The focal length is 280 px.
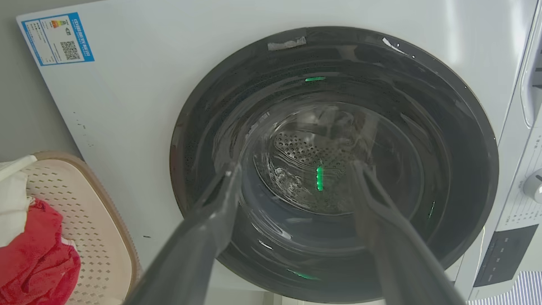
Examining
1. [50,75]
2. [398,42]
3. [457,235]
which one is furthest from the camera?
[50,75]

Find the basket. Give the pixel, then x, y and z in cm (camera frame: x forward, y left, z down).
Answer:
(105, 223), at (47.6, 27.1, 11.7)

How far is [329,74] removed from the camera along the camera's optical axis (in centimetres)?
34.1

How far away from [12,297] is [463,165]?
64.8 centimetres

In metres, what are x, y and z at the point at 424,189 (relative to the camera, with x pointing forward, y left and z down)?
(0.396, -0.235, 0.056)

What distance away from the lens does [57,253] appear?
0.462 metres

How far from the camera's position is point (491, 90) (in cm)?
32.0

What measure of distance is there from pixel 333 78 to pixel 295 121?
113mm

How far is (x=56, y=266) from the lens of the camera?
1.501ft

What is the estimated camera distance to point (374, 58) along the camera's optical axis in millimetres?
311

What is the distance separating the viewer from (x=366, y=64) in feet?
1.044

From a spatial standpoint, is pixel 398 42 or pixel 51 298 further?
pixel 51 298

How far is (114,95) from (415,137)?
0.482 meters

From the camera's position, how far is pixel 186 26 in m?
0.387

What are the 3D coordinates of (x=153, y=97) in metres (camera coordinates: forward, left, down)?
(0.460, 0.188, -0.089)

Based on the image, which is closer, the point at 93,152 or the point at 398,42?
the point at 398,42

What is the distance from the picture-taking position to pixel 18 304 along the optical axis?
0.397 m

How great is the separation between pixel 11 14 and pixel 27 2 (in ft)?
0.131
